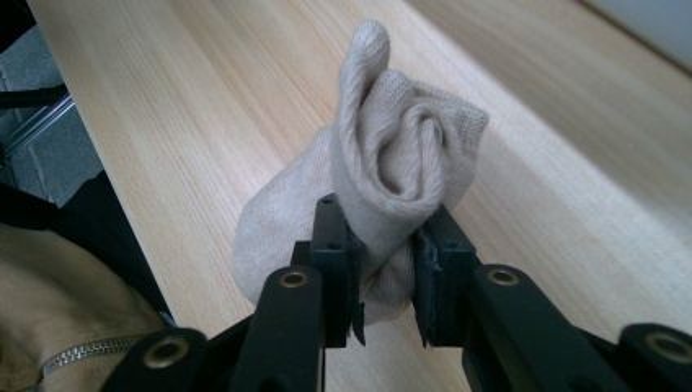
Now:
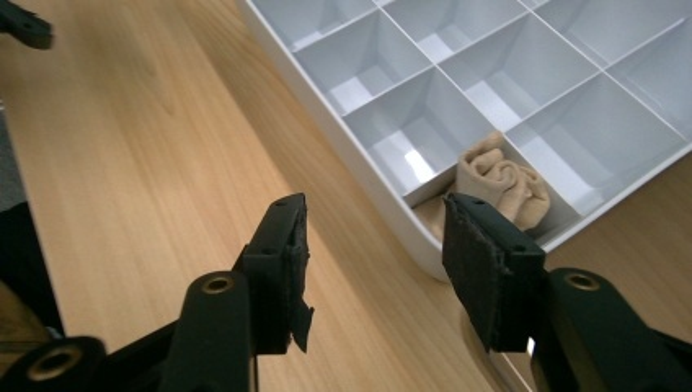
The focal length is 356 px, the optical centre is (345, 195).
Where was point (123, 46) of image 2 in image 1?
out of view
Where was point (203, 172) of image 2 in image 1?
[316, 59]
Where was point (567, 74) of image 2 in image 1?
out of view
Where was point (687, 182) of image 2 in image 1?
out of view
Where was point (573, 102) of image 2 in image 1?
out of view
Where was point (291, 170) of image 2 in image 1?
[461, 26]
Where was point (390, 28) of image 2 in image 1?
out of view
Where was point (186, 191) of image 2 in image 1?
[297, 92]
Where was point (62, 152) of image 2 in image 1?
[120, 75]
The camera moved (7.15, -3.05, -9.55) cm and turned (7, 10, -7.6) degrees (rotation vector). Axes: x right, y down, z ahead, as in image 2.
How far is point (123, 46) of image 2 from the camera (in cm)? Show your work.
Same point in image 1: out of view, so can't triangulate
Estimated depth ≈ 32.6 cm
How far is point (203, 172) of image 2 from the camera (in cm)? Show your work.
Same point in image 1: (316, 59)
Lens distortion: small
Without the rotation = (316, 59) rotated by (-7, -10, 7.6) degrees = (270, 97)
Parallax in y = 97 − 172 = -75 px
Pixels from centre = 97 − 195 = -98 px
Depth = (focal length × move down − pixels from centre × move ahead) / parallax = (356 × (-3.05) − (-98) × (-9.55)) / (-75) = (-1085.8 − 935.9) / (-75) = -2021.7 / (-75) = 27.0 cm
